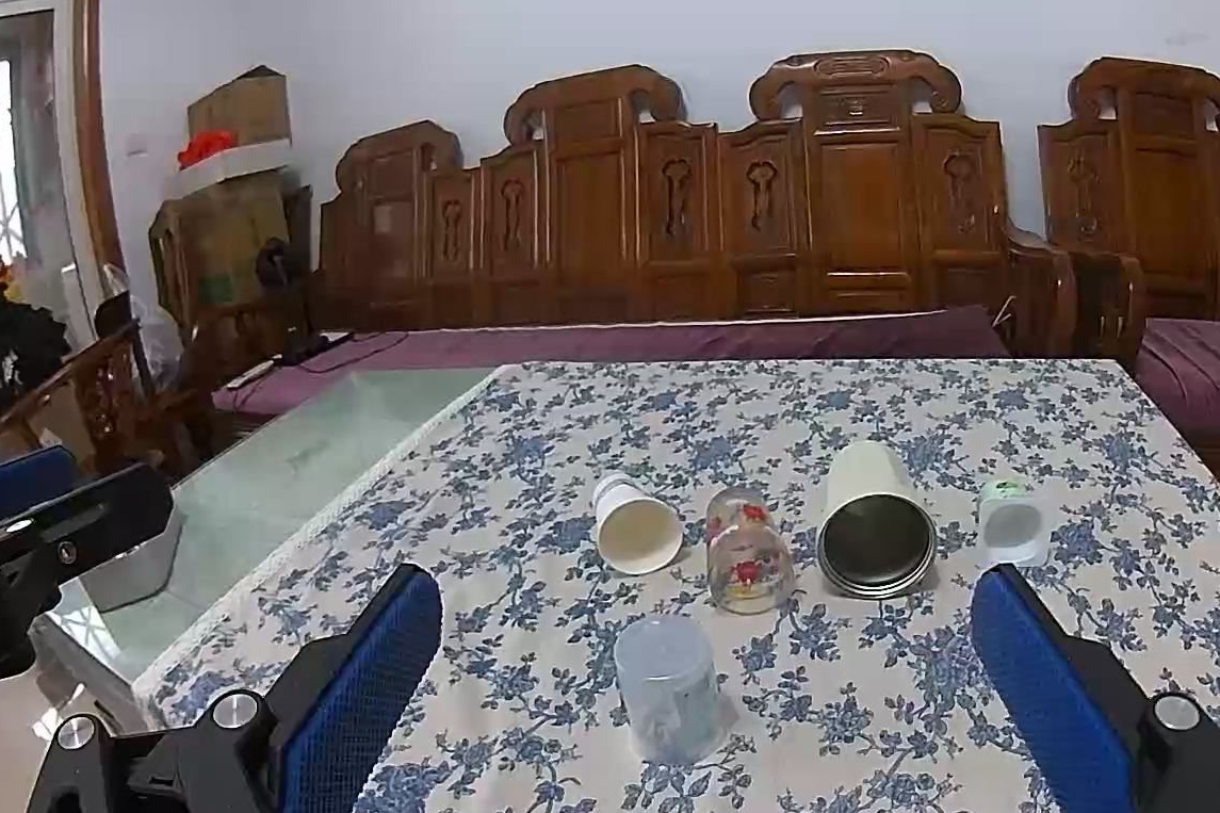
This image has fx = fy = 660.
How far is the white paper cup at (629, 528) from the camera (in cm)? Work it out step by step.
Real span ≈ 6.8 cm
Endpoints: (605, 561), (653, 496)
Span in the image = √((653 - 605)² + (561 - 496)²) = 81 px
Distance = focal length × real span / span in the image = 660 × 6.8 / 81 = 55.4 cm
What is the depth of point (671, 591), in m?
0.514
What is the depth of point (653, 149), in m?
1.628
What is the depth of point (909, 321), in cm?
143.5
